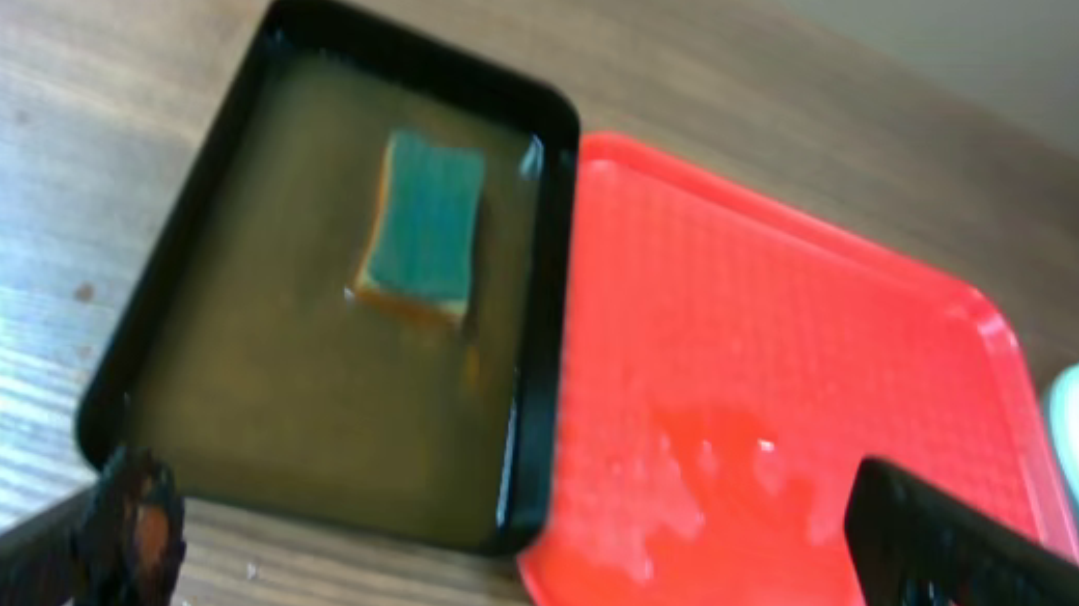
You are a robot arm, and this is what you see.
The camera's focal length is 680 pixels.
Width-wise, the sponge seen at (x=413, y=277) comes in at 5.0 cm.
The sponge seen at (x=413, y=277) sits 32.5 cm from the camera.
